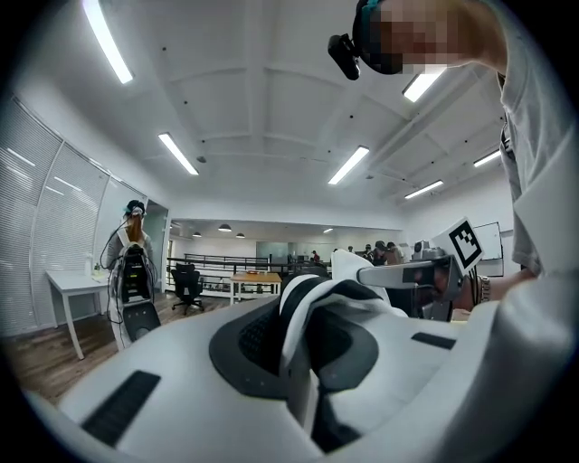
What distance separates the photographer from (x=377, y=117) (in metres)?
1.91

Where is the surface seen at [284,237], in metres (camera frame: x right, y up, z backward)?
(-0.167, -0.343, -5.622)

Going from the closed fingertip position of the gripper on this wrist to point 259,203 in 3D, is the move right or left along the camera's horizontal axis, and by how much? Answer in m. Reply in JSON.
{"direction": "left", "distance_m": 0.866}

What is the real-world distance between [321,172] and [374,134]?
6.014 feet

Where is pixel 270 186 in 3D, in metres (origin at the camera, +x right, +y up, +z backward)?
(-0.563, 1.294, -4.037)

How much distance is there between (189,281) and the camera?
2102 mm

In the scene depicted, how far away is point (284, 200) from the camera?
4.04 m

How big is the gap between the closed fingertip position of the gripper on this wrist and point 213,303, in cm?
370.7

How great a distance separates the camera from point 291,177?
4.19 meters

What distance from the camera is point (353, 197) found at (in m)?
4.44

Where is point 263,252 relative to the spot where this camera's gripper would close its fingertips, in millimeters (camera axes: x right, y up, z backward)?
(-1040, -932, -5466)

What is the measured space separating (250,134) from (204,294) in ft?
14.07

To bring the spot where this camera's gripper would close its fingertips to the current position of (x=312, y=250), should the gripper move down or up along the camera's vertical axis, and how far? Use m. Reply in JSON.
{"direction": "down", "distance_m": 0.818}

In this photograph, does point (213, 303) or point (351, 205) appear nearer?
point (213, 303)

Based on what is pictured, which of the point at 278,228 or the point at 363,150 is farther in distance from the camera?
the point at 278,228

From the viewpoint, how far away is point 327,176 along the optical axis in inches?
160.26

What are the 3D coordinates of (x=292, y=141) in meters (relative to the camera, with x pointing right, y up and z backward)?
(0.097, 2.065, -2.895)

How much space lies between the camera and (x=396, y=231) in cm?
557.1

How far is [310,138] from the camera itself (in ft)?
9.10

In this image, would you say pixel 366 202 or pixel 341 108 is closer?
pixel 341 108

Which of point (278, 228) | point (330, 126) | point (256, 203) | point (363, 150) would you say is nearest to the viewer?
point (363, 150)

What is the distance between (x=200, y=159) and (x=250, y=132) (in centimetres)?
127.1

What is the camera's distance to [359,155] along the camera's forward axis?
6.437ft

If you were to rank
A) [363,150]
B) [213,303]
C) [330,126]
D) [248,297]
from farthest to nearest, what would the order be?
[248,297], [213,303], [330,126], [363,150]

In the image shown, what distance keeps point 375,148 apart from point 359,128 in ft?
2.46

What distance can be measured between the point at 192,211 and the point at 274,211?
2.47m

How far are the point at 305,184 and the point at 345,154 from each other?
5.053 ft
